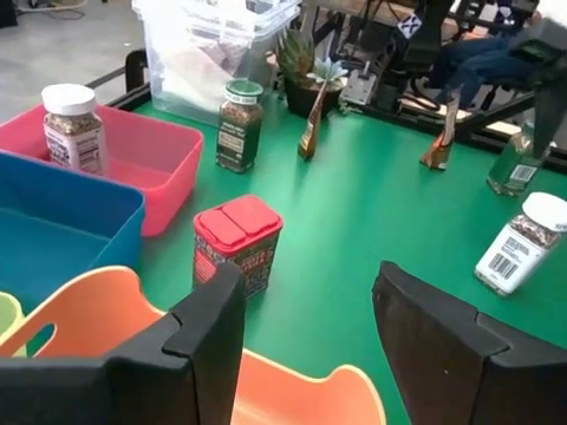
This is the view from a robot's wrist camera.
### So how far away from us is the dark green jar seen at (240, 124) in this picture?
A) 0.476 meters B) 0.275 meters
A

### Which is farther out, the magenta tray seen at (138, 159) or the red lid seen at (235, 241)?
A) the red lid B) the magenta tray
B

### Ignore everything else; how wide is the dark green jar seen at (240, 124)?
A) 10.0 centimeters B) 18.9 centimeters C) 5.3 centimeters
C

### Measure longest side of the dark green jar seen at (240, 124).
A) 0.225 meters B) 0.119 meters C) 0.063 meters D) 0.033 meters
B

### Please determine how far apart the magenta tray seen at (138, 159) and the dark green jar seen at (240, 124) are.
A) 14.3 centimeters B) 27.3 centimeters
A

